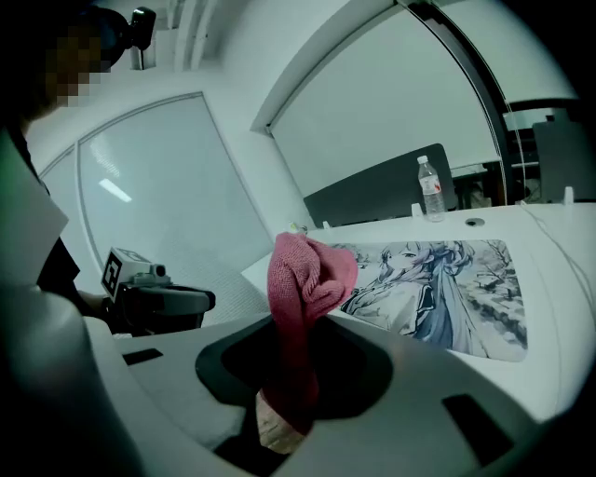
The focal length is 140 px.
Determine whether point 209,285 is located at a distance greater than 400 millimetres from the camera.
Yes.

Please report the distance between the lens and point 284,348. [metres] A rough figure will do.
Around 0.09 metres.

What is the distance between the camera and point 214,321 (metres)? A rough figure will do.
Around 0.84 metres.

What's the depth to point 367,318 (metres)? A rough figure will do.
Around 0.23 metres.

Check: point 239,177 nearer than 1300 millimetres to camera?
Yes.

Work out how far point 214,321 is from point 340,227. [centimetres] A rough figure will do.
Around 108 centimetres.

